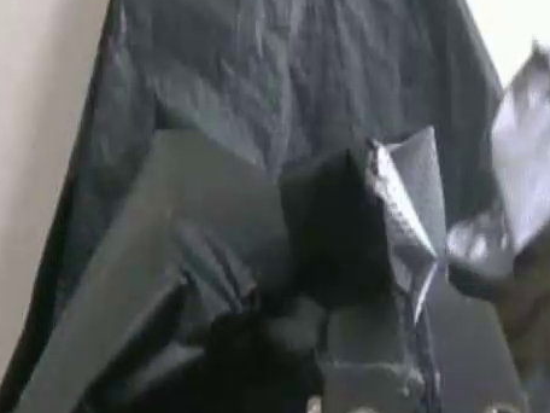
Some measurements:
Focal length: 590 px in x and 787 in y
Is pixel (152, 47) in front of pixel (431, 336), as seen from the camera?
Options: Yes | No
No
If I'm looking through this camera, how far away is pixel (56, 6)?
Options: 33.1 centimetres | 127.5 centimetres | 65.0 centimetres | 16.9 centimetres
33.1 centimetres
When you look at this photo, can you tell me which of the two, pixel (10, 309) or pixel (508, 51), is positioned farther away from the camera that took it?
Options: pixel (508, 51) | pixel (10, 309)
pixel (508, 51)
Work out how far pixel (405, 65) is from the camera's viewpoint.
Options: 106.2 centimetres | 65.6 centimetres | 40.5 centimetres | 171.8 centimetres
40.5 centimetres
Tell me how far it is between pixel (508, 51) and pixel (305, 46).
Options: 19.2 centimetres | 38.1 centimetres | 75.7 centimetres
19.2 centimetres
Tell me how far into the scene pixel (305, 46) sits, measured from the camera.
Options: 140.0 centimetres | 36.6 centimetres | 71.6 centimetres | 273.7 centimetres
36.6 centimetres
